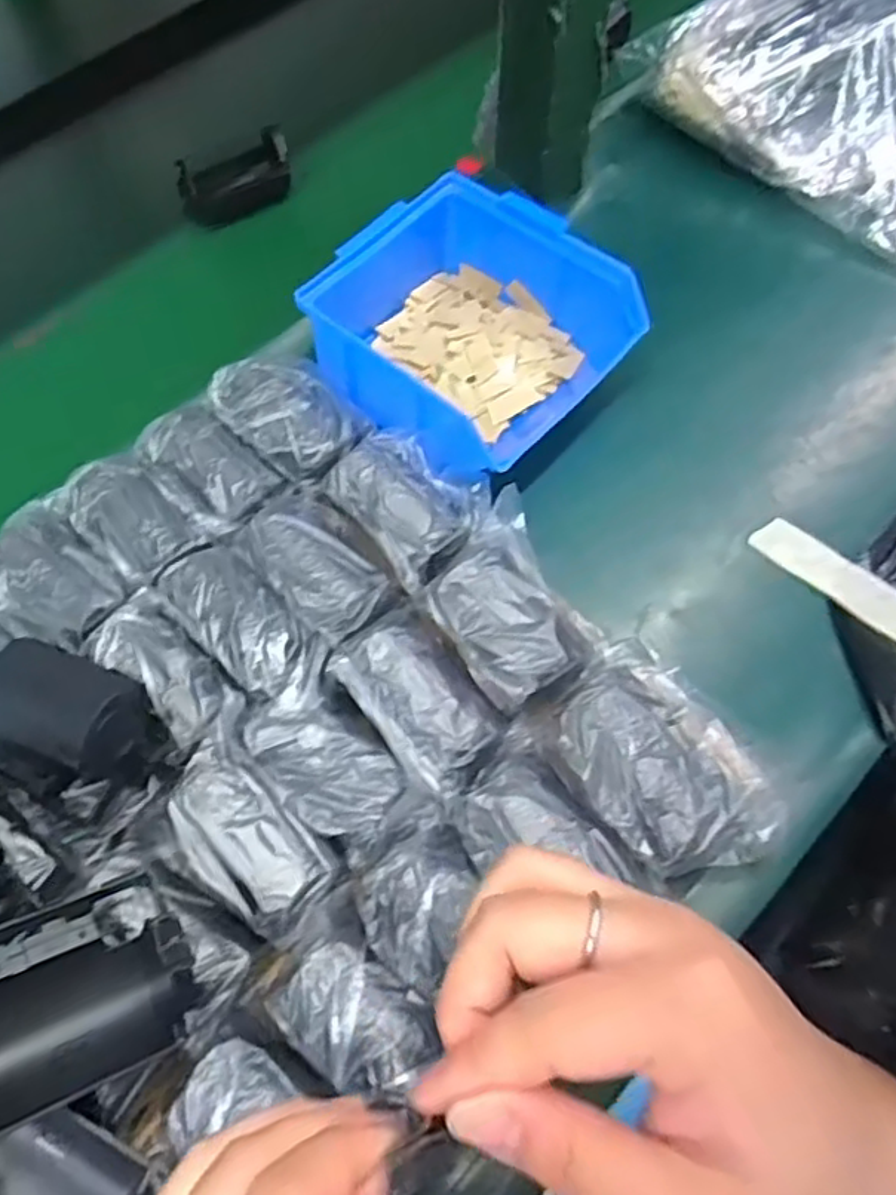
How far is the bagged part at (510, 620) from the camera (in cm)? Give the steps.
Edges: (460, 559), (551, 686)
True span: about 6.5 cm
Span in pixels = sqrt((551 - 460)^2 + (686 - 559)^2) = 156 px
Focal length: about 850 px
Depth = focal length * true span / span in pixels = 850 * 6.5 / 156 = 35.4 cm
